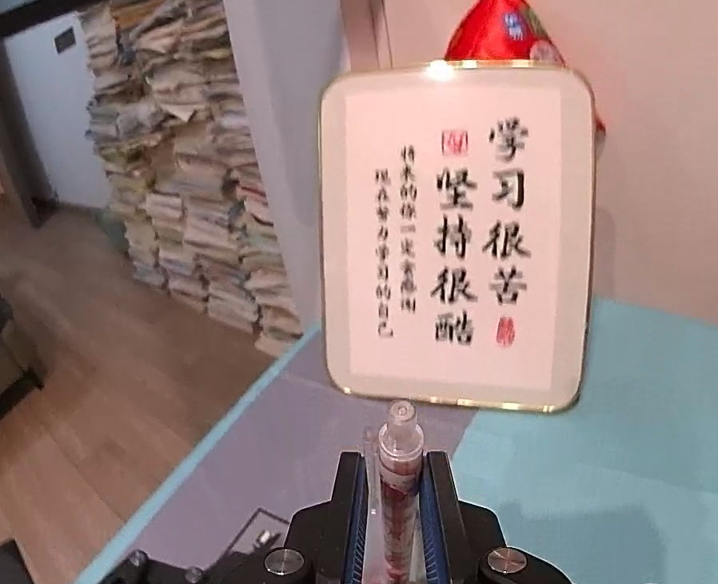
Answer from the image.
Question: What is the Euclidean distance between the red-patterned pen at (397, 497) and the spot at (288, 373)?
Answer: 30.4 cm

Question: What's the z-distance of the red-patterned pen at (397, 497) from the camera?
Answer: 11.2 cm

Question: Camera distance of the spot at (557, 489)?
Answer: 27.6 cm

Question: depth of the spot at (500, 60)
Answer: 44.5 cm

